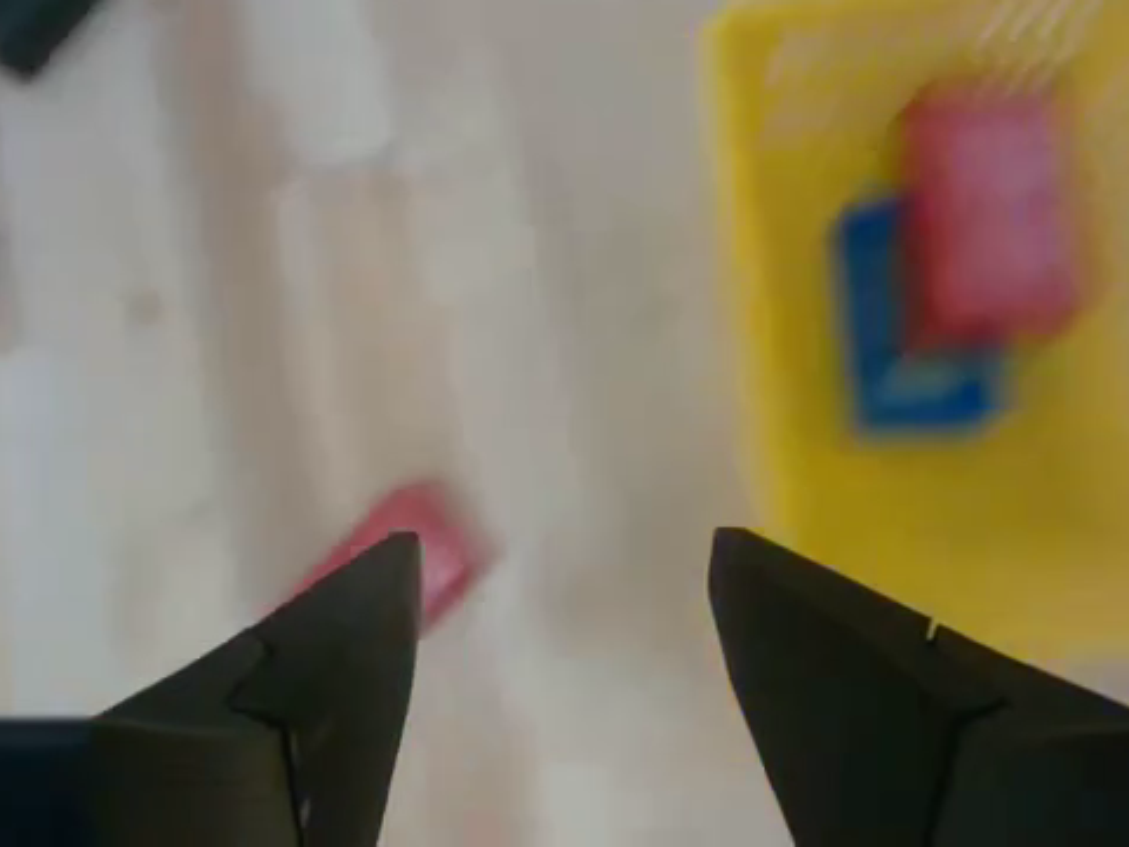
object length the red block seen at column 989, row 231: 6.2 cm
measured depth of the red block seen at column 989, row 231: 17.8 cm
